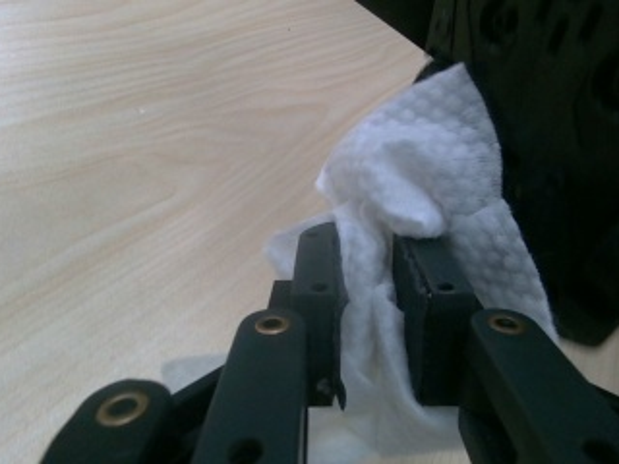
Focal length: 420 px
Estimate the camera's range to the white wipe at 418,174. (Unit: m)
roughly 0.093 meters

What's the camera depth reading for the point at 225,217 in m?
roughly 0.178 meters

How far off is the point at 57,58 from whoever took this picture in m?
roughly 0.199 meters

